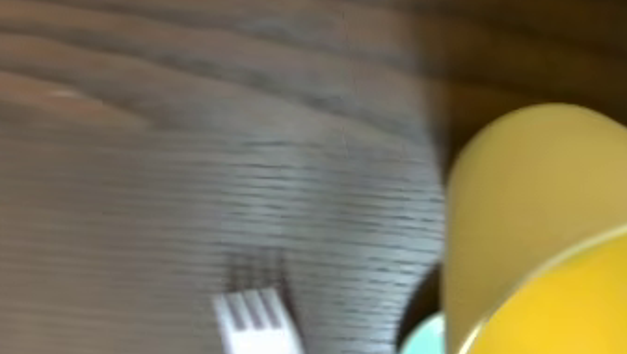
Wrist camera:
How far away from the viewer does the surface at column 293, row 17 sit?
Estimated at 16.7cm.
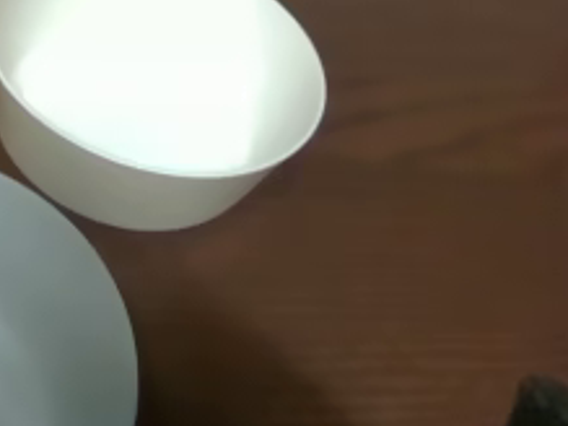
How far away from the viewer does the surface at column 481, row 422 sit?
Estimated at 28.9cm.
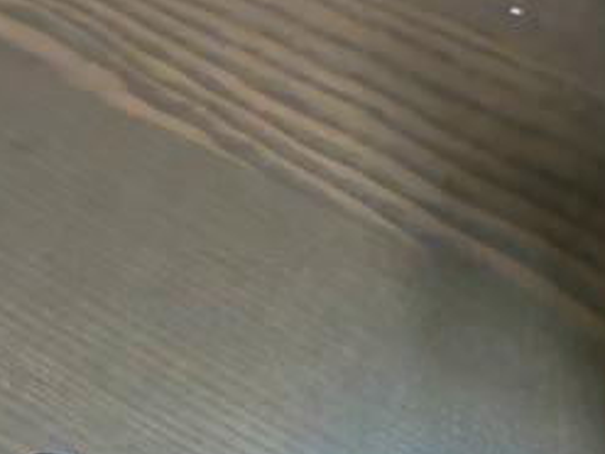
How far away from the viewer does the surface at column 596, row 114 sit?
Estimated at 26.8cm.
